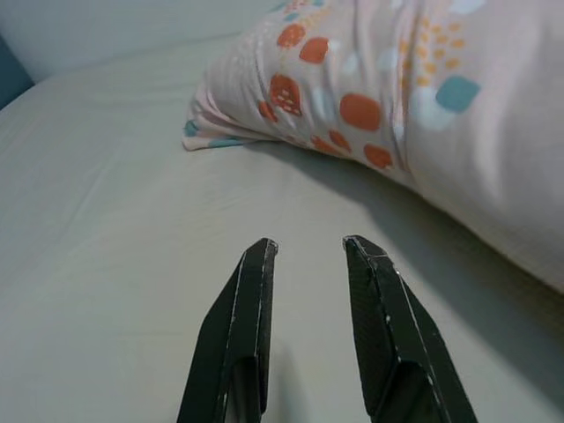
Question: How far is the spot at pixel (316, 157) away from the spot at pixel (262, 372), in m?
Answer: around 0.345 metres

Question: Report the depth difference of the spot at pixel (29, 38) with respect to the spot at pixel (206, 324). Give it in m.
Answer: around 0.788 metres

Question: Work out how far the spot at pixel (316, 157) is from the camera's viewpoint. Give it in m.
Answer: around 0.403 metres

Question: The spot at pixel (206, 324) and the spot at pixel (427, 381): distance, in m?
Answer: around 0.044 metres

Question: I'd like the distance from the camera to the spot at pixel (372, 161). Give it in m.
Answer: around 0.313 metres

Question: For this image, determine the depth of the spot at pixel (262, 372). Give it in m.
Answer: around 0.072 metres

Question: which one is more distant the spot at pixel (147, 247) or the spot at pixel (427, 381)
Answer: the spot at pixel (147, 247)

